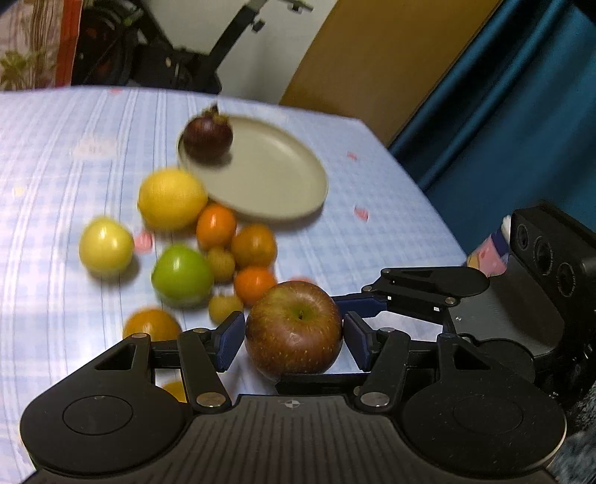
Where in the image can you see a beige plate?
(268, 179)

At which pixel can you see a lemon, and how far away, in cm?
[171, 199], 20.3 cm

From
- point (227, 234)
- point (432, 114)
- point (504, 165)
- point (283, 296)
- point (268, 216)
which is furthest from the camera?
point (432, 114)

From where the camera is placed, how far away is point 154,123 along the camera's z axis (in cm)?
30.9

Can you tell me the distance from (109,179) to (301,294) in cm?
22.8

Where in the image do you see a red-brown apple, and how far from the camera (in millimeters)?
(294, 331), 136 millimeters

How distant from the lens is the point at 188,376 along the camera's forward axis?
0.067m

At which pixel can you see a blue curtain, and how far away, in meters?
(503,112), 0.403 meters

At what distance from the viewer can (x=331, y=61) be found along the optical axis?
20.40 inches

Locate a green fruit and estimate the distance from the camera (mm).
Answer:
(183, 276), 177 mm

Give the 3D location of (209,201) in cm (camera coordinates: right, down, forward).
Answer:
(-7.7, -4.7, 25.1)

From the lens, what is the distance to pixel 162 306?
0.193 metres

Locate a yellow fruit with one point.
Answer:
(106,248)

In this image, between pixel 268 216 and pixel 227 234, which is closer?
pixel 227 234

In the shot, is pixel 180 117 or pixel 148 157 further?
pixel 180 117

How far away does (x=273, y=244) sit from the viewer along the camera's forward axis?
235mm

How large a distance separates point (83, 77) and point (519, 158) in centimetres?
143.9

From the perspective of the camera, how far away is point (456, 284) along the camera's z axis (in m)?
0.169

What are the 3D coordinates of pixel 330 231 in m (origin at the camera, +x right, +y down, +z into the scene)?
(0.047, -0.024, 0.328)

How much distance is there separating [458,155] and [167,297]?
64.6 cm

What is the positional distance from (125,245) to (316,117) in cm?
47.3

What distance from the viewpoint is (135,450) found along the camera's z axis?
1.47 inches

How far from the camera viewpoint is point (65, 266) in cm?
16.7
